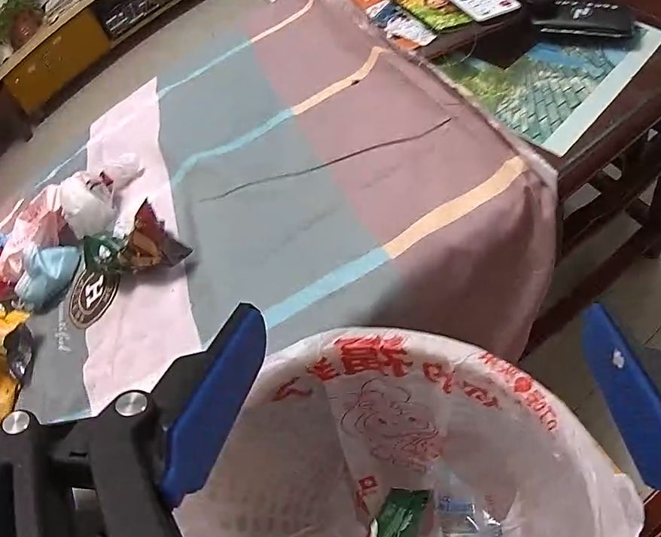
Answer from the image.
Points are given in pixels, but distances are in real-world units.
Between the spot at pixel (441, 466) and the spot at pixel (102, 267), the distance is 34 cm.
The spot at pixel (339, 282) has a depth from the camera of 32 cm.
From the spot at pixel (548, 491) to the spot at pixel (281, 134) it is 37 cm.
